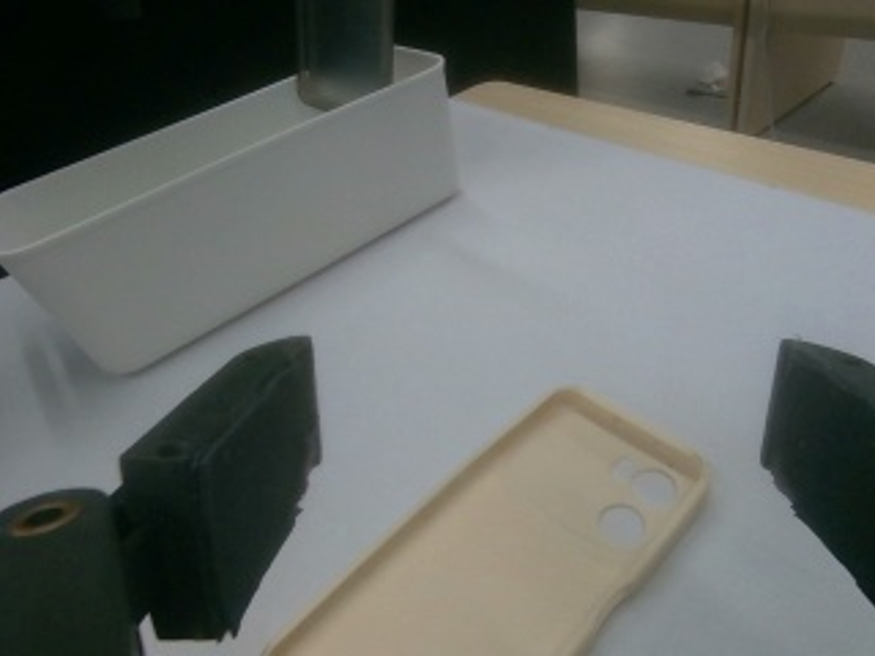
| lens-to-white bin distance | 31.1 cm |
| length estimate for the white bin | 25.4 cm |
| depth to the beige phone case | 21.5 cm |
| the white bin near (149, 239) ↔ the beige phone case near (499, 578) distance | 24.8 cm |
